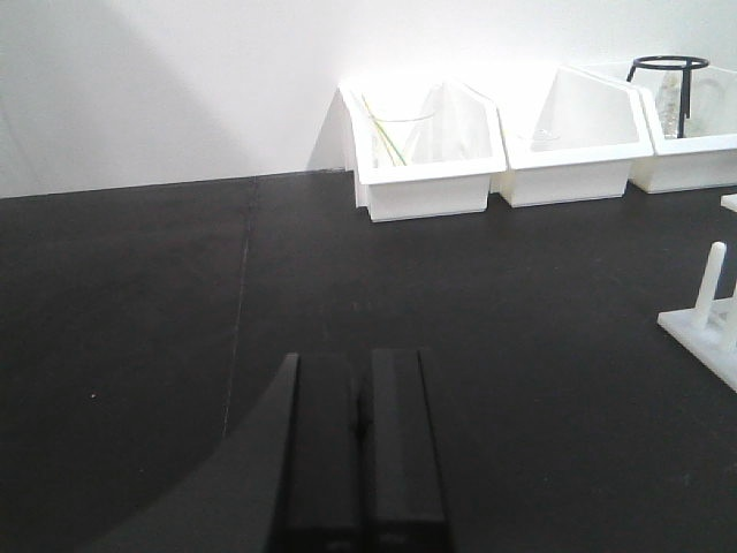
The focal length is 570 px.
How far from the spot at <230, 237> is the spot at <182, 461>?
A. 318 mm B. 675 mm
A
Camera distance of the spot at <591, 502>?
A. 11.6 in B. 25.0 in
A
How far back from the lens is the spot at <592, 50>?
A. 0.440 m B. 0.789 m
B
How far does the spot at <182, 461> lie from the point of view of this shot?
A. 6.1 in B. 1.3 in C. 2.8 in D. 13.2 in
D
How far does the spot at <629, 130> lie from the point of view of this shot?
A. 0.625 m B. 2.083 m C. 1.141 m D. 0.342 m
A
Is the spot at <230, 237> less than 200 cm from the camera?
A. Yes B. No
A
